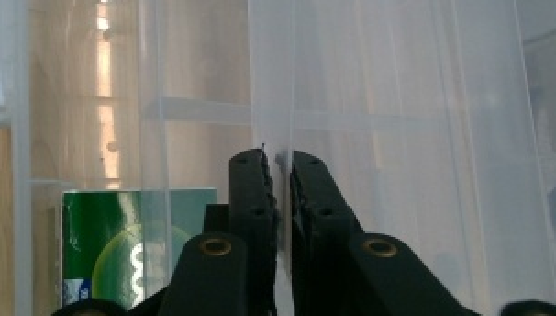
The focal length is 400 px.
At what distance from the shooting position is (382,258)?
0.071 metres

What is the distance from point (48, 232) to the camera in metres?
0.167

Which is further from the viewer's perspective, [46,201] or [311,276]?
[46,201]

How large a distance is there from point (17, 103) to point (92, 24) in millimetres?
142

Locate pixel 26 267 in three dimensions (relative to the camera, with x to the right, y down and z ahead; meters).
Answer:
(-0.097, 0.042, 0.144)

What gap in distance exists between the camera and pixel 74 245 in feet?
0.538

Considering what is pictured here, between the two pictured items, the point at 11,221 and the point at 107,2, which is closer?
the point at 11,221

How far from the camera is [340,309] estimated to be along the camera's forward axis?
3.16 inches

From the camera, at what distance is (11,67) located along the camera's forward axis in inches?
5.58

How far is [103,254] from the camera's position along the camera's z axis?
6.66 inches

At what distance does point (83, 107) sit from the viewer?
9.84 inches

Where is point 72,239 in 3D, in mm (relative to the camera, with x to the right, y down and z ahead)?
(-89, 35, 164)

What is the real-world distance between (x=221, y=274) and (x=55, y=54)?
0.241 metres

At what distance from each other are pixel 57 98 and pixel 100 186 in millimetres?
62

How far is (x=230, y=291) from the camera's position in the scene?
0.199 ft

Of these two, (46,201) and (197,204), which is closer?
(46,201)

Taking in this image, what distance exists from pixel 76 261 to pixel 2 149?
10.5 centimetres

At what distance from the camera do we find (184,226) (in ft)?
0.611

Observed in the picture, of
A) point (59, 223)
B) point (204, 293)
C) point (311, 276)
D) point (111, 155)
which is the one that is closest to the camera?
point (204, 293)

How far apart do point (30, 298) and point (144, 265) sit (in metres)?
0.048

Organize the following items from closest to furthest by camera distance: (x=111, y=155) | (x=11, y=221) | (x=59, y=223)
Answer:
(x=59, y=223) → (x=11, y=221) → (x=111, y=155)

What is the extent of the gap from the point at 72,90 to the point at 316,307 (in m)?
0.230

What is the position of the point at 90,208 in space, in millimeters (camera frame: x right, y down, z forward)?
(-83, 22, 169)
